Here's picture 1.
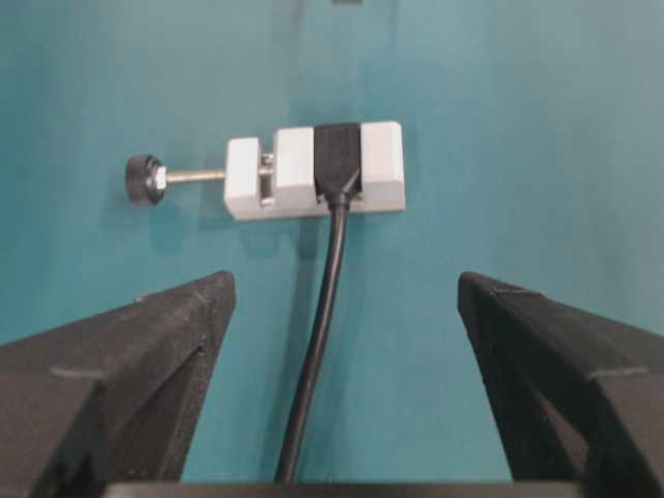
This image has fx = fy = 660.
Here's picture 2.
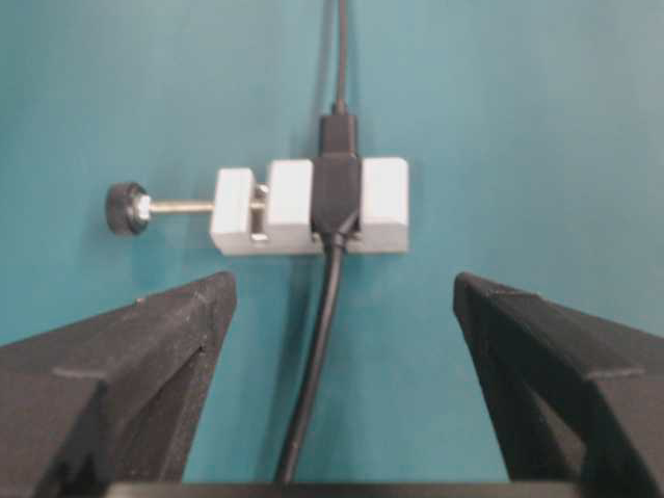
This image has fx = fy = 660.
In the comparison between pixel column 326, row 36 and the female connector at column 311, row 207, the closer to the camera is the female connector at column 311, row 207.
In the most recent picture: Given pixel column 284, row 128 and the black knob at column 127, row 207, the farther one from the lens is pixel column 284, row 128.
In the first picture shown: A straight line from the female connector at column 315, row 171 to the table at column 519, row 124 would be 90 millimeters long.
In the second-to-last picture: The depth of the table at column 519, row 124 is 270 millimeters.
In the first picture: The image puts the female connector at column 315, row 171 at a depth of 240 millimeters.
